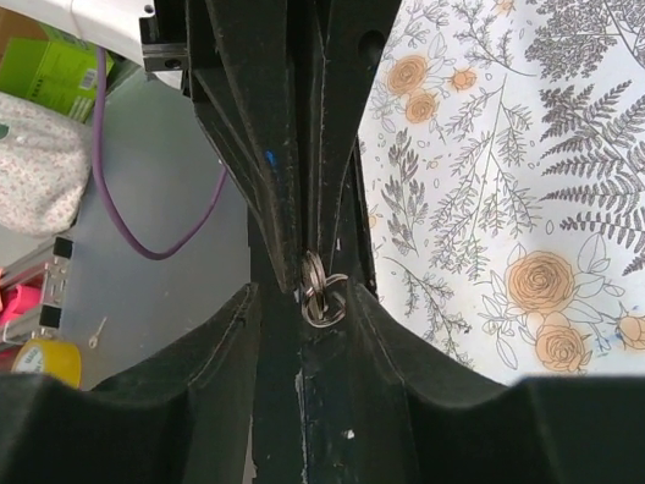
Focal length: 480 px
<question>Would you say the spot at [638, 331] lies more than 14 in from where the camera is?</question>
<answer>nope</answer>
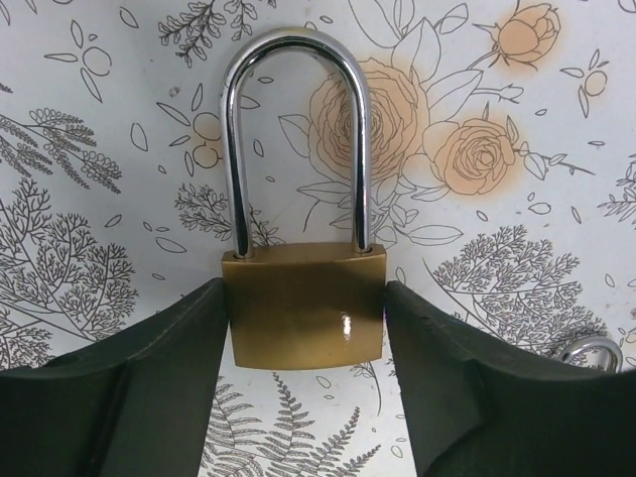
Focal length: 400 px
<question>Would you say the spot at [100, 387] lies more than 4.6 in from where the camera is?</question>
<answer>nope</answer>
